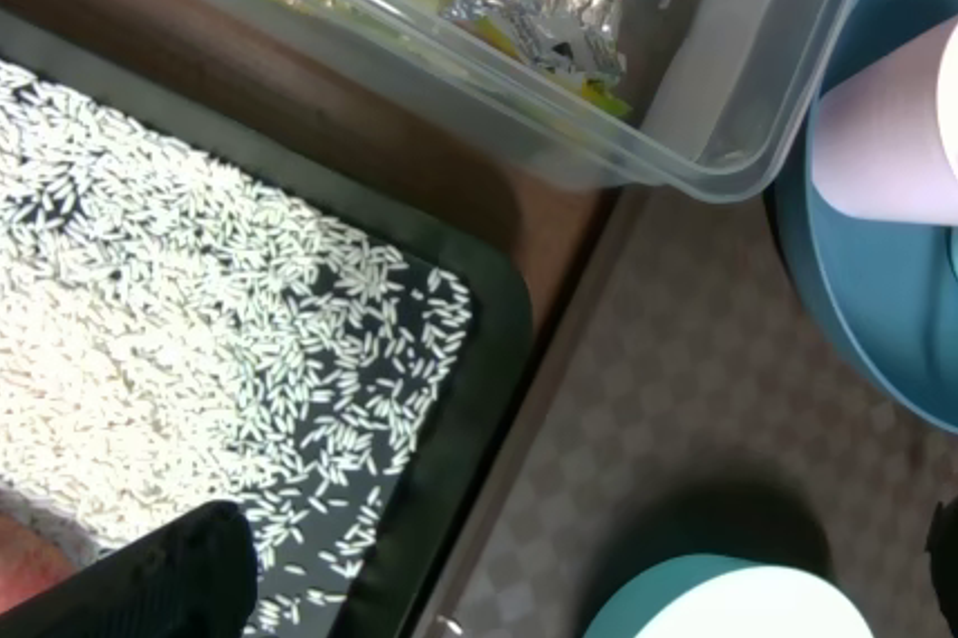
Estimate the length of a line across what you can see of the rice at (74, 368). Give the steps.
Real size ~ 11.2 cm
Edge pixels: (13, 495), (183, 144)
Size in pixels = sqrt((183 - 13)**2 + (495 - 144)**2) = 390 px
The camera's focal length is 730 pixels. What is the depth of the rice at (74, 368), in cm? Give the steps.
Distance from the camera = focal length * real size / size in pixels = 730 * 11.2 / 390 = 21.0 cm
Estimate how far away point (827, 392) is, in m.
0.310
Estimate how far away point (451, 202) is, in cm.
25.5
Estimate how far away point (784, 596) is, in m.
0.248
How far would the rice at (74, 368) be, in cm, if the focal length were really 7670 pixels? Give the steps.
Distance from the camera = focal length * real size / size in pixels = 7670 * 11.2 / 390 = 220.3 cm
